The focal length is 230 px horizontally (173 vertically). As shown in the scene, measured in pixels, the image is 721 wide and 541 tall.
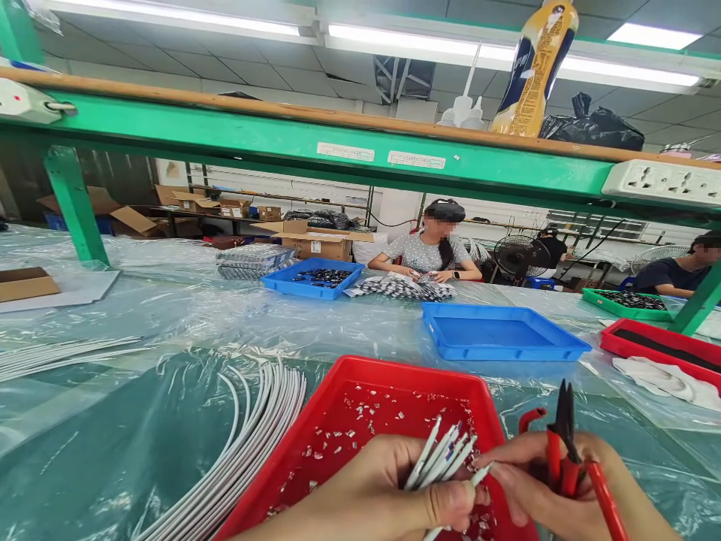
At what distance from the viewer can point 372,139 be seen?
0.301 m

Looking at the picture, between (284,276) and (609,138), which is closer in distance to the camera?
(609,138)

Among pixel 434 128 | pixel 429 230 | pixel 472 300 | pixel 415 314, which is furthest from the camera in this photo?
pixel 429 230

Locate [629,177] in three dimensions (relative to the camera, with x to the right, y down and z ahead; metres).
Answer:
(0.327, -0.151, 0.229)

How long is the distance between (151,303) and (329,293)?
434 mm

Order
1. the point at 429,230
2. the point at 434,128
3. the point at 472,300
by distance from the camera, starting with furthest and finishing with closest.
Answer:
the point at 429,230, the point at 472,300, the point at 434,128

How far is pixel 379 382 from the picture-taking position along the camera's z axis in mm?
412

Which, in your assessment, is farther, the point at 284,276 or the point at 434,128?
the point at 284,276

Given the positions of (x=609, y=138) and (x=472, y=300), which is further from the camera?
(x=472, y=300)

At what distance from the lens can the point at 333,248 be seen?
1199mm

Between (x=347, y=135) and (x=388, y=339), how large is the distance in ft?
1.695

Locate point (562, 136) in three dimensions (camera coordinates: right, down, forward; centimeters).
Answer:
(30.6, -27.2, 30.3)

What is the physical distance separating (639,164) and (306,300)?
2.617 feet

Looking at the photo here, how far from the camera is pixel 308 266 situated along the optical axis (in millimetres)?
1098

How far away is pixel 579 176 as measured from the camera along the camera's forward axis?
26.1 cm

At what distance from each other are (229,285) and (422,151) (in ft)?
2.567

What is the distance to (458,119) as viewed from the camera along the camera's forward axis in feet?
1.182

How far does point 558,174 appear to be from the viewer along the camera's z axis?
0.267 m

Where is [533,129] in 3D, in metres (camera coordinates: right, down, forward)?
(0.226, -0.246, 0.268)

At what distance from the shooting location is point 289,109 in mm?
300

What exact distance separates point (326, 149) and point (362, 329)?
0.490 meters

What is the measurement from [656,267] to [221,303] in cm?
220.3

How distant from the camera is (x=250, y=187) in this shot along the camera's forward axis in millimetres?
3399
